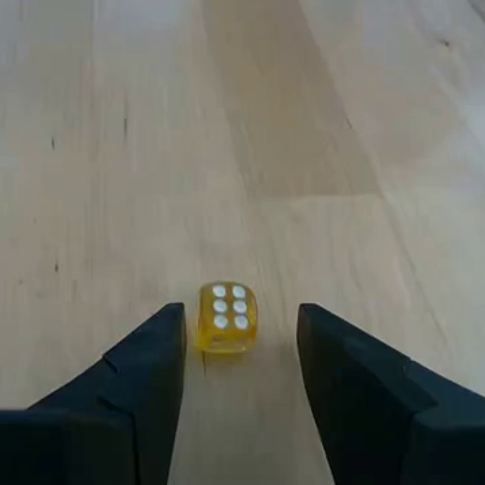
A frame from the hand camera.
1. Please tell me the depth of the tiny yellow die @ (228, 302) as seen from the camera. Measure in cm. Return JSON.
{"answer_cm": 11.3}
2. the tiny yellow die @ (228, 302) how wide
Measure in cm. Return JSON.
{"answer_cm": 1.5}
